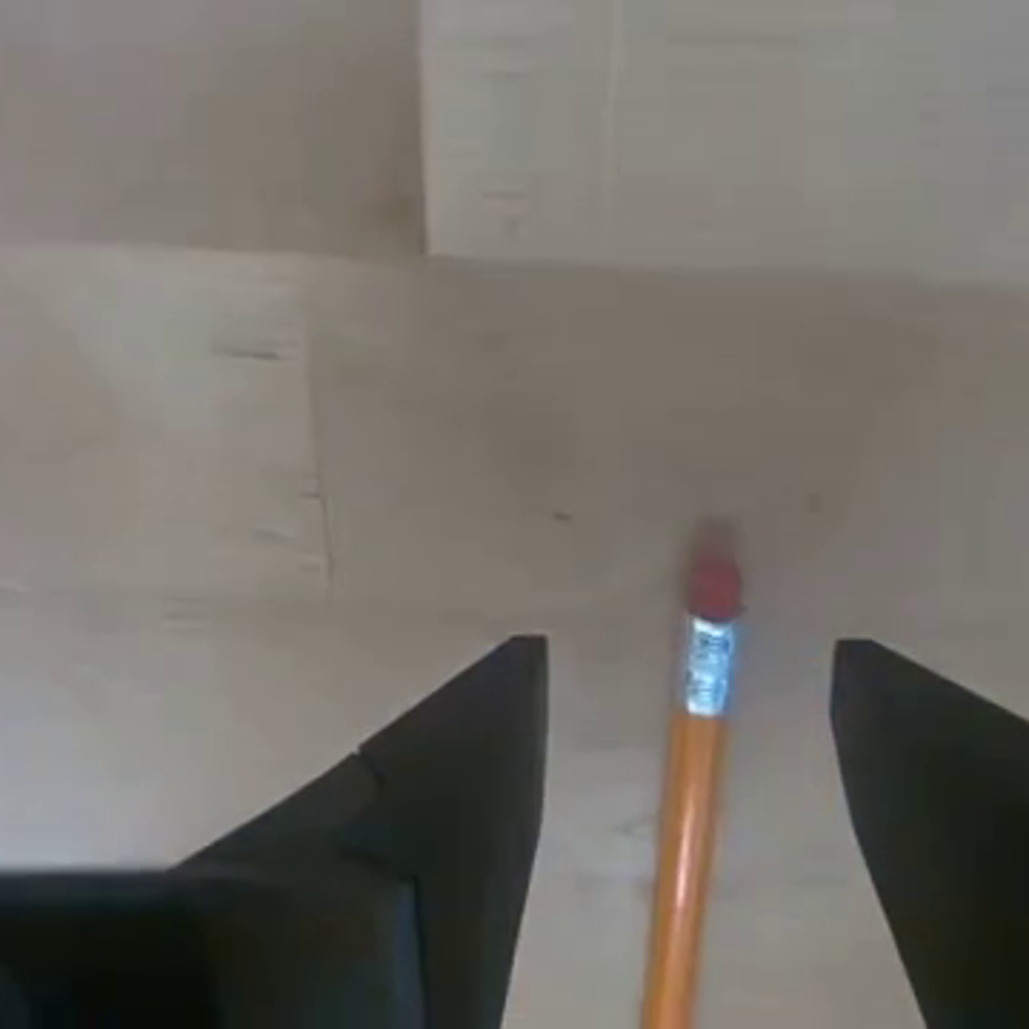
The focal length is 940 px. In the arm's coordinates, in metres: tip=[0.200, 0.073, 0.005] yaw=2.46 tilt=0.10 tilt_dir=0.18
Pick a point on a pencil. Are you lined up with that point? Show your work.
Pencil: pixel (690, 816)
Spot straight below the gripper: (705, 636)
Error right in the image: about -0.001 m
Error up in the image: about -0.027 m
Image right, in the arm's axes = (cos(yaw), sin(yaw)) = (cos(2.46), sin(2.46)) = (-0.777, 0.630)
Image up, in the arm's axes = (-sin(yaw), cos(yaw)) = (-0.630, -0.777)
Move = error right * image right + error up * image up = -0.001 * (-0.777, 0.630) + (-0.027) * (-0.630, -0.777) = (0.018, 0.020) m
Target = tip + move = (0.200, 0.073) + (0.018, 0.020) = (0.218, 0.093) m
Distance to move = sqrt(0.018^2 + 0.020^2) = 0.027 m
Lined up (within 0.02 m)? 0.027 >= 0.02, so no
